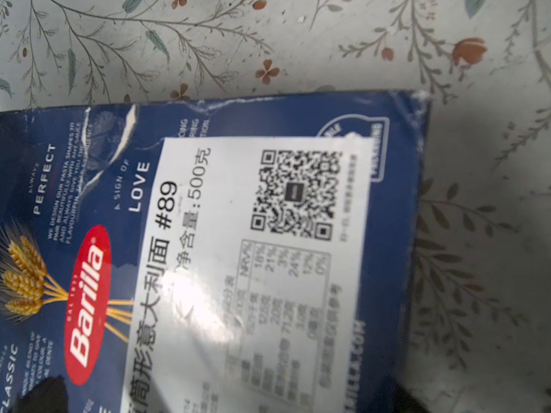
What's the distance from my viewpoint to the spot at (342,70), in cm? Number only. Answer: 17.2
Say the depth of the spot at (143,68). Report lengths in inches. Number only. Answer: 8.3
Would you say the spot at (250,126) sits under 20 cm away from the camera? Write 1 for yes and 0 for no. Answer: 1
